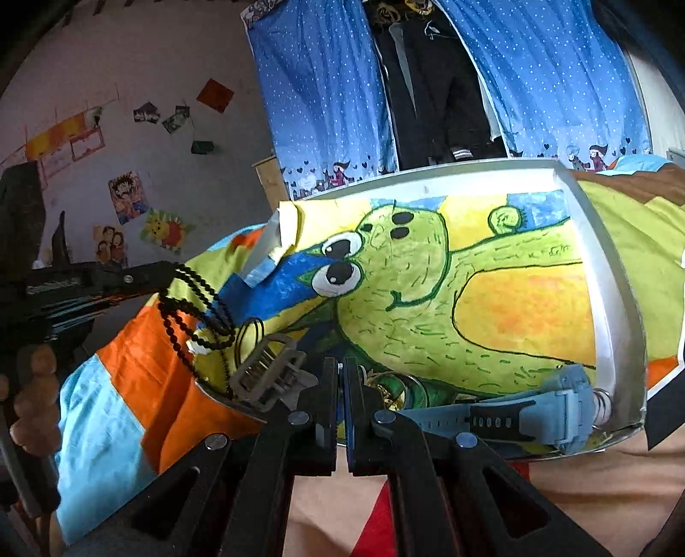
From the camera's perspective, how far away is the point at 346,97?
2.670 feet

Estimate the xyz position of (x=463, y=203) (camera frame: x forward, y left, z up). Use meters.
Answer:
(0.232, -0.127, 0.096)

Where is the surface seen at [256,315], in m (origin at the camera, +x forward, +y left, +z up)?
(0.278, 0.089, -0.019)

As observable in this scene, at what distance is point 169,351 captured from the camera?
324 millimetres

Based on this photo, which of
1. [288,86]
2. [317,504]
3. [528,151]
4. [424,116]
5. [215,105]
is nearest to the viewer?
[317,504]

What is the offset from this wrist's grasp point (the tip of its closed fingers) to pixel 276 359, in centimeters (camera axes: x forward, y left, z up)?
(5.5, 4.6, -0.8)

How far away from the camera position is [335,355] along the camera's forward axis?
20.9cm

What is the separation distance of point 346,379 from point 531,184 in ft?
0.85

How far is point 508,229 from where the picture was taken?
19.3 cm

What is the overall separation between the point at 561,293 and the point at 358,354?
0.549ft

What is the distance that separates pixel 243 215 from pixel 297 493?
2.38 m

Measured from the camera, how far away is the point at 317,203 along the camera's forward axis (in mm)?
312

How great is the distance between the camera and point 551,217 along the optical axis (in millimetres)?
174

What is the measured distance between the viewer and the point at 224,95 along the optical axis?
1780 millimetres

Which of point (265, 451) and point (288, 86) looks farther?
point (288, 86)

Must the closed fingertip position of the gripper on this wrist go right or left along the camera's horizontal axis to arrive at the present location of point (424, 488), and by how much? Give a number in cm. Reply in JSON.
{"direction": "right", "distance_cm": 1.9}

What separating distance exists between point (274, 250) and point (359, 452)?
0.948 ft

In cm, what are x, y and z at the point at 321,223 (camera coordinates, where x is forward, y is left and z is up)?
(31.2, 2.0, 9.2)

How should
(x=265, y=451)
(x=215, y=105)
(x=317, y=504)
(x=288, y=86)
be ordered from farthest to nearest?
(x=215, y=105)
(x=288, y=86)
(x=317, y=504)
(x=265, y=451)

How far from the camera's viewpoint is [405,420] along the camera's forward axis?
7.4 cm

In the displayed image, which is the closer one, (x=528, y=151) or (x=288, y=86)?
(x=528, y=151)

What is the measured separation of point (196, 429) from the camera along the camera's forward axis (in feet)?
0.64

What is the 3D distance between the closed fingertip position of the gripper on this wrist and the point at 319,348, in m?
0.09

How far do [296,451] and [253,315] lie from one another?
0.748 feet

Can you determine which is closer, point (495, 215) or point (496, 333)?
point (496, 333)

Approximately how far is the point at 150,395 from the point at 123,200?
1.91 m

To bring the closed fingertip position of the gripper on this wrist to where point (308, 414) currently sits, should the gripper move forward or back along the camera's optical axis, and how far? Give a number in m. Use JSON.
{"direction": "back", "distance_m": 0.052}
